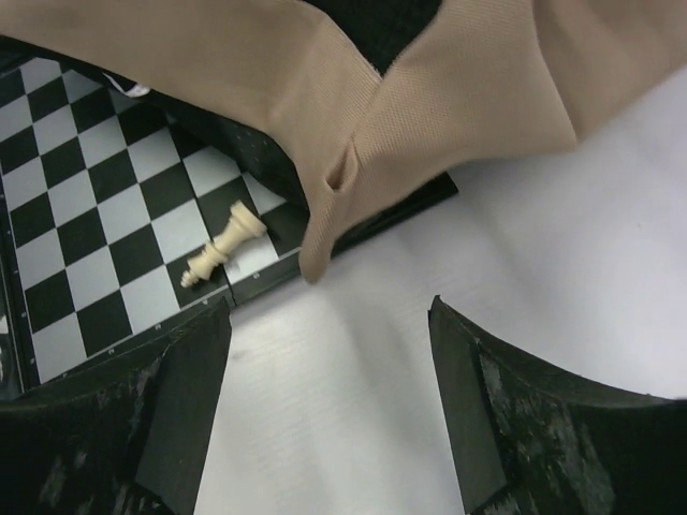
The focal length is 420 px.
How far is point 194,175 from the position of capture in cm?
30.4

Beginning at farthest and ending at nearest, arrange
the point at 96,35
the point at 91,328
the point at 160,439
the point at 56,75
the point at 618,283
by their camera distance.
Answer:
the point at 56,75, the point at 91,328, the point at 618,283, the point at 96,35, the point at 160,439

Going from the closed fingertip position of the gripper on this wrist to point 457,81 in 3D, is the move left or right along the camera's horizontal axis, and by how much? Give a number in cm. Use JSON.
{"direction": "right", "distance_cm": 3.9}

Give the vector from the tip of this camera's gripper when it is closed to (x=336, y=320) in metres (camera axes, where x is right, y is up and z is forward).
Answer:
(0.000, -0.020, 0.126)

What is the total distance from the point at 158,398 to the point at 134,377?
0.010m

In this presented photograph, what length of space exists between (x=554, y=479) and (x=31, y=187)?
0.396 meters

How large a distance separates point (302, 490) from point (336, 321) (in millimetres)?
102

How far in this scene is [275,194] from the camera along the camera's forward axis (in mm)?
289

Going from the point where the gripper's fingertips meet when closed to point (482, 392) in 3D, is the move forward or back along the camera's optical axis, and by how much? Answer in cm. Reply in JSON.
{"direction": "back", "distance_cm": 5.5}

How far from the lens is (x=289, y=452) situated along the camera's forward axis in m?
0.255

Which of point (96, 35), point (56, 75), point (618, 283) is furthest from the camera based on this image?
point (56, 75)

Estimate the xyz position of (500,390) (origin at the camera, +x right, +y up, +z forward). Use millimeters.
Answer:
(31, -26, 83)

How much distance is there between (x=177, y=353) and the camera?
10.5cm

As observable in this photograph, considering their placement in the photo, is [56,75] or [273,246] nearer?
[273,246]

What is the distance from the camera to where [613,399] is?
67 mm

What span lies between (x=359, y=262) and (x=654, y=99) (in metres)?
0.233

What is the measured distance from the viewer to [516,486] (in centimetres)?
7.6

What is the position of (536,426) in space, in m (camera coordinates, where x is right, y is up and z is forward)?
(0.031, -0.027, 0.068)

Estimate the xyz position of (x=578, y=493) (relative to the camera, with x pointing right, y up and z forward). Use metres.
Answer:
(0.034, -0.034, 0.060)

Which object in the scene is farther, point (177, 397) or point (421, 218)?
point (421, 218)

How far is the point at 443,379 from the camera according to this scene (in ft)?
0.436

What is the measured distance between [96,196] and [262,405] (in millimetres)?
200

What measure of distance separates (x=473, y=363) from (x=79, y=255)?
30.2 centimetres

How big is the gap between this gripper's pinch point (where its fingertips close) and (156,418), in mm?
69

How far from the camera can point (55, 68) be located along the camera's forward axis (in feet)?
1.195

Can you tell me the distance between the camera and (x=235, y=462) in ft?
0.847

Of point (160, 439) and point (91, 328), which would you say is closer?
point (160, 439)
